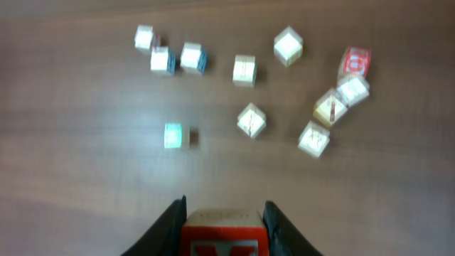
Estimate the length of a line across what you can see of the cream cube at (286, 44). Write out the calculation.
Actual size ≈ 4.6 cm
Opposite edges: (277, 35), (299, 57)
Size in pixels = √((299 - 277)² + (57 - 35)²) = 31 px
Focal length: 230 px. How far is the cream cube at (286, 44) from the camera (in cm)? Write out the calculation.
Distance = focal length · actual size / size in pixels = 230 · 4.6 / 31 = 34.1 cm
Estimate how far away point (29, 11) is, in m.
0.49
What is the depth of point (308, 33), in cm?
36.4
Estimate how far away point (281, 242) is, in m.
0.07
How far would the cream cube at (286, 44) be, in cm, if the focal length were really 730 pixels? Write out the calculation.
Distance = focal length · actual size / size in pixels = 730 · 4.6 / 31 = 108.3 cm
